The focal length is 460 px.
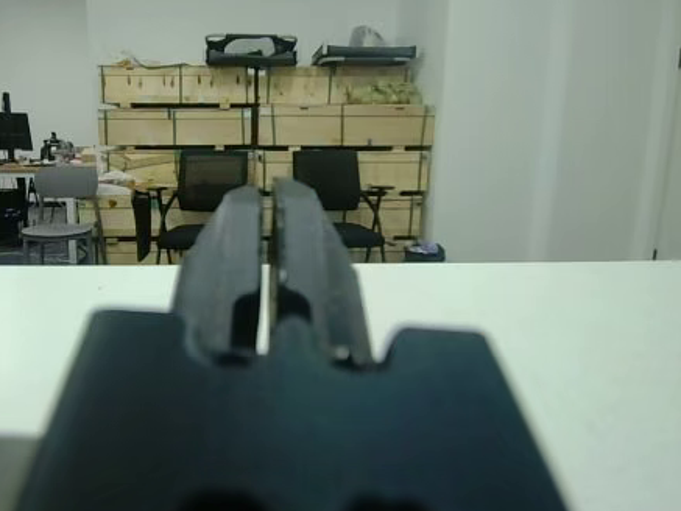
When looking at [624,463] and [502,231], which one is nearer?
[624,463]

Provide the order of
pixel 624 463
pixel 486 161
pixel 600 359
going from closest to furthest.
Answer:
1. pixel 624 463
2. pixel 600 359
3. pixel 486 161

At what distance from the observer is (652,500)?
26.7cm

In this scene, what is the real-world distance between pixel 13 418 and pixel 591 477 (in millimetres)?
351

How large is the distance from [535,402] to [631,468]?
0.231 ft

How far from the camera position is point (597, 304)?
57.4 centimetres

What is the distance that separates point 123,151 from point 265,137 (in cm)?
90.3

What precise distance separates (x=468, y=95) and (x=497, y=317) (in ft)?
8.34

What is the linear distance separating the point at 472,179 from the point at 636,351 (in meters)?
2.55

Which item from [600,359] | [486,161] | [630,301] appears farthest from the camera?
[486,161]

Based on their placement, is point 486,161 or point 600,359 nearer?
point 600,359

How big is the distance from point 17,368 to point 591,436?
414mm

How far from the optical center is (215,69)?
2.73 m

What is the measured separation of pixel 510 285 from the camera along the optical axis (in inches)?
24.84

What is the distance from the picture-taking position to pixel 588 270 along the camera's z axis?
720mm

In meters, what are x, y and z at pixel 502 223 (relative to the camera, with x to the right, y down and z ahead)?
(0.950, -0.196, 2.959)

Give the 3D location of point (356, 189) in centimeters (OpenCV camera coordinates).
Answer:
(9.0, -39.8, 279.7)

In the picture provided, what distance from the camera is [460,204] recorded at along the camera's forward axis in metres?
2.91

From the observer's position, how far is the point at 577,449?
0.31 meters

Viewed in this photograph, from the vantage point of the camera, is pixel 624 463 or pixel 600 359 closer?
pixel 624 463

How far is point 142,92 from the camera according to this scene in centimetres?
267.4

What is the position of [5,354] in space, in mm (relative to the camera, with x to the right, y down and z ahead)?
(-288, 87, 360)

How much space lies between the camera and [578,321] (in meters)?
0.52
